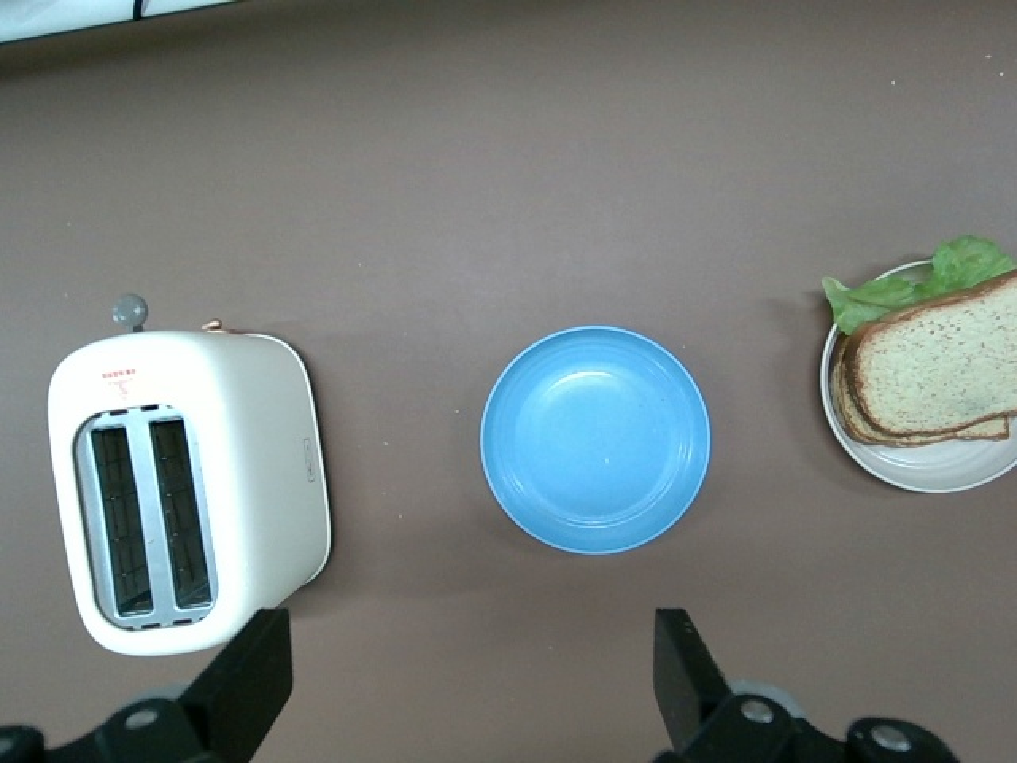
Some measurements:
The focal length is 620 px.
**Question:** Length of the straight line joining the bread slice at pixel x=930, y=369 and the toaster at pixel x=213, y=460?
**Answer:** 54.1 cm

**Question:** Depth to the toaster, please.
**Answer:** 40.7 cm

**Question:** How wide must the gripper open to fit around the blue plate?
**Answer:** 19.8 cm

